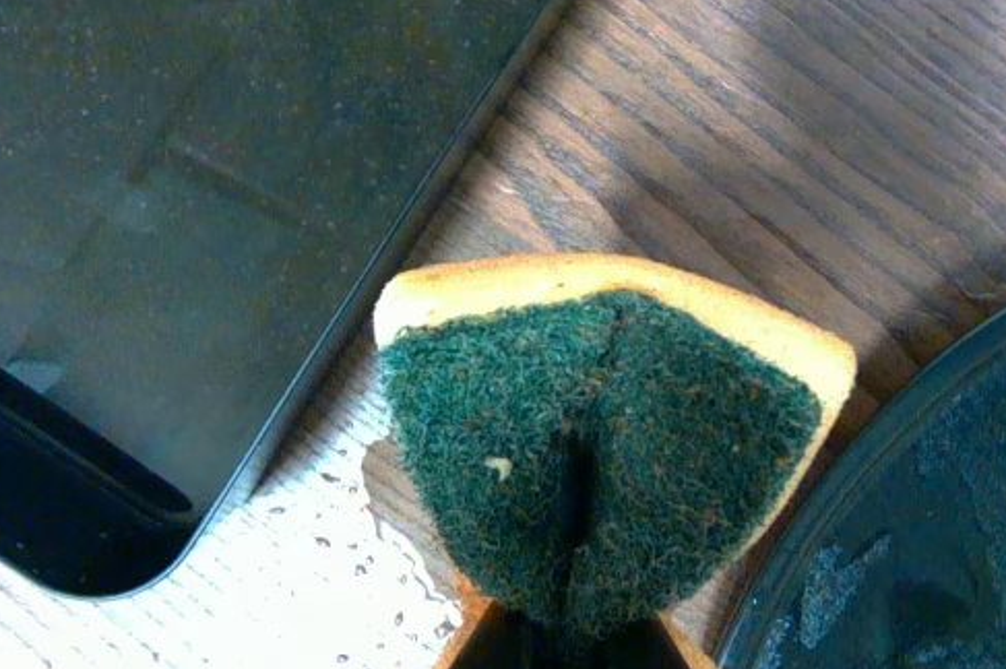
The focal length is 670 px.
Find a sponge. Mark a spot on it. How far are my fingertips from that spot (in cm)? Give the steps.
Where the fingertips would meet: at (560, 603), depth ≈ 9.5 cm
Sponge: at (614, 397), depth ≈ 7.5 cm
Ahead = object depth - fingertip depth = 7.5 - 9.5 = -2.0 cm
Right of the fingertips ≈ 0.6 cm
Down from the fingertips ≈ -3.0 cm
Total distance = sqrt(ahead^2 + right^2 + down^2) = sqrt((-2.0)^2 + 0.6^2 + (-3.0)^2) = 3.7 cm
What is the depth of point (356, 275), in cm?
18.8
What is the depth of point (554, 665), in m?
0.077
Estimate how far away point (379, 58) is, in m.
0.187
